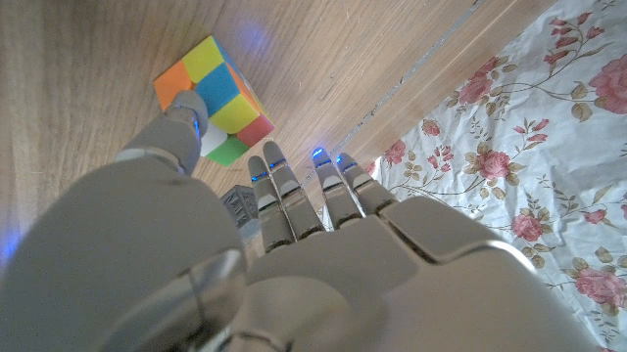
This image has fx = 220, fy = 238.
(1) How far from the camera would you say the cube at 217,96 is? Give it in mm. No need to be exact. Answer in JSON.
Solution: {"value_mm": 119}
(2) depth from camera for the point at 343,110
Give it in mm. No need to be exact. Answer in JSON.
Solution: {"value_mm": 301}
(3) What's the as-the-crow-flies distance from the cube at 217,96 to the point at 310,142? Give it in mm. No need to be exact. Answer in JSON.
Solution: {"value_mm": 211}
